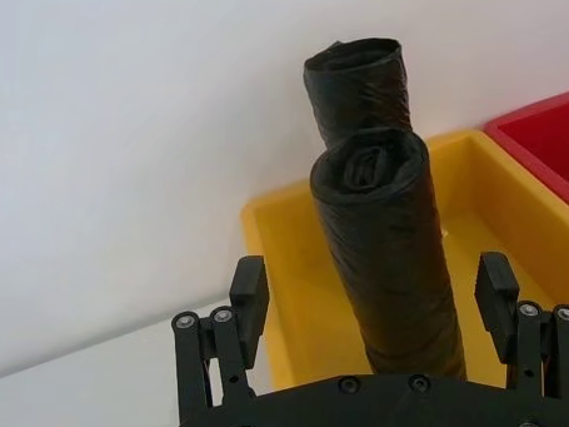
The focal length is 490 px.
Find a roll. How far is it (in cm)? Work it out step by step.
Location: (389, 263)
Edges: (337, 267), (441, 248)
Apparent span = √((441 − 337)² + (267 − 248)²) = 106 px
True span ≈ 4.1 cm
Distance = focal length × true span ÷ apparent span = 490 × 4.1 ÷ 106 = 19.0 cm
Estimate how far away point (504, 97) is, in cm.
36.9
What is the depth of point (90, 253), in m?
0.347
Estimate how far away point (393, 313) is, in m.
0.193
